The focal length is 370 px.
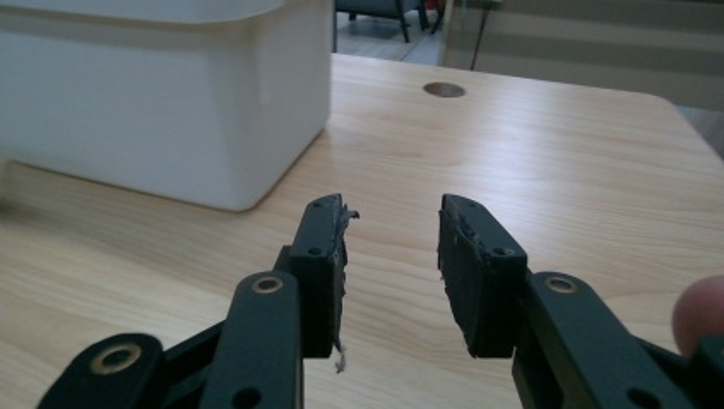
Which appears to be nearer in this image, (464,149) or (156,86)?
(156,86)

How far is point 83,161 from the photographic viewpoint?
246mm

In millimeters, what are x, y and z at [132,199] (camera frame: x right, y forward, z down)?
(-154, 249, -3)

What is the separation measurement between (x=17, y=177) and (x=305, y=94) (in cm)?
21.4

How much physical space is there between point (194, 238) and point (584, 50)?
149.5 centimetres

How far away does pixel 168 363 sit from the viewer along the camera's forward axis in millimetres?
61

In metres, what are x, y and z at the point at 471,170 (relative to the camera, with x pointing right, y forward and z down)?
(0.086, 0.291, -0.027)

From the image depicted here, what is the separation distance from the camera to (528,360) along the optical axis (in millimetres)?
72

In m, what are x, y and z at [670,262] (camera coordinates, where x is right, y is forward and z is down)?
(0.181, 0.217, 0.034)

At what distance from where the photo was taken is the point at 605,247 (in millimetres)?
226

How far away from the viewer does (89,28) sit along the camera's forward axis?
0.571ft

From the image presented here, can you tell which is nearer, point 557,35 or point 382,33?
point 557,35

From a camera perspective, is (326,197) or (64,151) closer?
(326,197)

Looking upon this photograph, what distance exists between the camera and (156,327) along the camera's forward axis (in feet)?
0.563

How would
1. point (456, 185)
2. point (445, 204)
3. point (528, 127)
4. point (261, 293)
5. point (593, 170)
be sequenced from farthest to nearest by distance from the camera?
point (528, 127)
point (593, 170)
point (456, 185)
point (445, 204)
point (261, 293)

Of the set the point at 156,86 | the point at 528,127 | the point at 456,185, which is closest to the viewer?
the point at 156,86

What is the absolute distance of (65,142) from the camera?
238 millimetres

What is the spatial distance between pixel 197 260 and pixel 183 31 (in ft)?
0.383

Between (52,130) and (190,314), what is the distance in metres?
0.161

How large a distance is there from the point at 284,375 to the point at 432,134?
31.1 centimetres

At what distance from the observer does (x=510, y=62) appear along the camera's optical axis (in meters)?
1.378

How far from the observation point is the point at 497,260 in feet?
0.239
